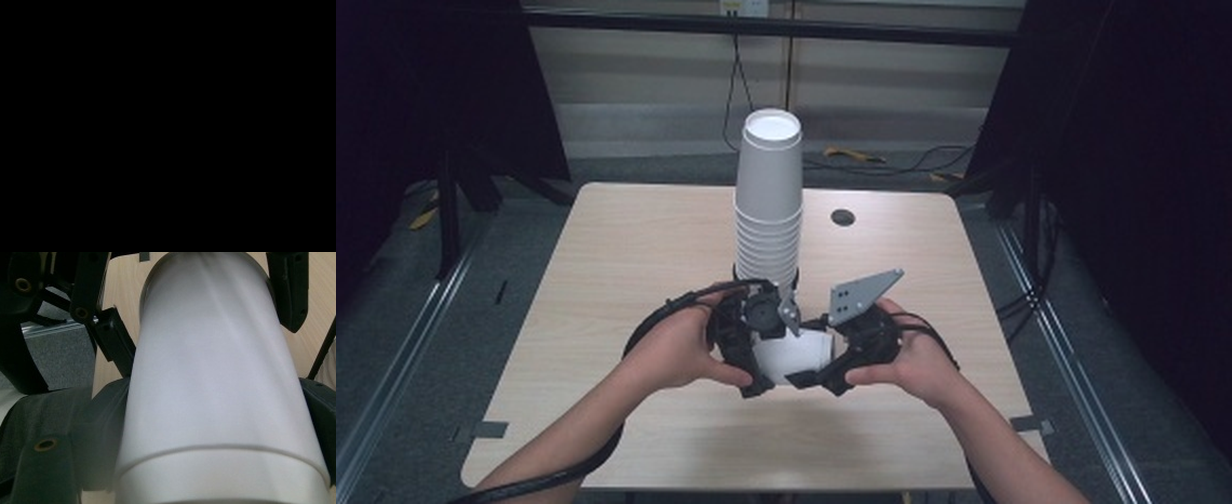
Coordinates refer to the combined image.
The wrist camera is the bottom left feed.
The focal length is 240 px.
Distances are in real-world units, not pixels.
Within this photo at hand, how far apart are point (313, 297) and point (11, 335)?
0.488 m

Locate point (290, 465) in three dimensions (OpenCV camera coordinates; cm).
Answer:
(2.7, 1.9, 4.9)

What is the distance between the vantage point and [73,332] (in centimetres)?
141.4

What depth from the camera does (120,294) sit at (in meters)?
0.404

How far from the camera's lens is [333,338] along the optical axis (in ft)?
0.579

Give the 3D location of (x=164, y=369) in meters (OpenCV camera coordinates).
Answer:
(-0.001, -0.002, 0.066)

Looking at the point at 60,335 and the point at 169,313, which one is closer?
the point at 169,313

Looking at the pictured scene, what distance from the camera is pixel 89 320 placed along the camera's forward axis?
10.0cm

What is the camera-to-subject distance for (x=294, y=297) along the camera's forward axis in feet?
0.357

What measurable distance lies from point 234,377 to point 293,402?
0.73 inches

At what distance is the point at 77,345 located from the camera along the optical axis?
53.06 inches

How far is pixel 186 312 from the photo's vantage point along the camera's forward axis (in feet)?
0.246

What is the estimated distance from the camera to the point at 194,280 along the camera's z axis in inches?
3.21

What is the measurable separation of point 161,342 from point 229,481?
44 mm

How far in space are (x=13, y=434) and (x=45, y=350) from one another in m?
1.155

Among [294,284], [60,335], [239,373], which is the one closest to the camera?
[239,373]

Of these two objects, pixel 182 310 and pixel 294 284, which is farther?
pixel 294 284
